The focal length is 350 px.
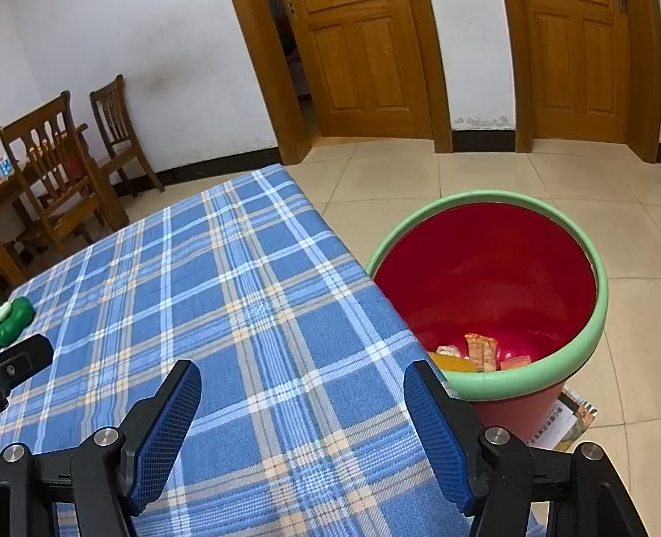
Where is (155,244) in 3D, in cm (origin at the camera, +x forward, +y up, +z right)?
(42.5, 3.3, -23.3)

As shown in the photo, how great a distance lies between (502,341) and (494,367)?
61 millimetres

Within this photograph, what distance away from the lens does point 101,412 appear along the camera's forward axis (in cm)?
22.4

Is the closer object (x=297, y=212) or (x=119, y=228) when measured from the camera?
(x=297, y=212)

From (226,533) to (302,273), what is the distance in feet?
0.71

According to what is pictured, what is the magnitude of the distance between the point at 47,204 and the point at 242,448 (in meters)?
1.59

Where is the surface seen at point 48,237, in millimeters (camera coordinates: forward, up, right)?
(1172, 146, -1234)

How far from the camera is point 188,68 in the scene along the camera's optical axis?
1709 mm

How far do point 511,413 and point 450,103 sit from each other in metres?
1.70

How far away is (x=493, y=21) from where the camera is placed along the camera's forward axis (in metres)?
1.21

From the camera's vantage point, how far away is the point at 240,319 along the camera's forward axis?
0.907 ft

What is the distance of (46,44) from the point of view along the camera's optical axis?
5.251ft

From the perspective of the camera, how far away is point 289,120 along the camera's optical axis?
191.6 cm

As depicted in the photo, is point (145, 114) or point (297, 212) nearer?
point (297, 212)

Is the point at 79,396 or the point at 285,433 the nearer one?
the point at 285,433

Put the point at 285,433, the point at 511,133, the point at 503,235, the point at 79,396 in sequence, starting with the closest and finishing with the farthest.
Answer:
the point at 285,433, the point at 79,396, the point at 503,235, the point at 511,133

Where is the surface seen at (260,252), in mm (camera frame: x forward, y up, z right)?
(346, 16, -70)

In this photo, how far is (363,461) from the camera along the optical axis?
16.6cm

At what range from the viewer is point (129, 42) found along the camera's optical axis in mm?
1604

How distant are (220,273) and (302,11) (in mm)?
2092

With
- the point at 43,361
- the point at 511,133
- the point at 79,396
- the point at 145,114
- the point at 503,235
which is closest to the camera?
the point at 43,361

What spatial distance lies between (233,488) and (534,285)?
1.281 feet

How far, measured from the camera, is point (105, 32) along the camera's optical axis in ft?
5.09
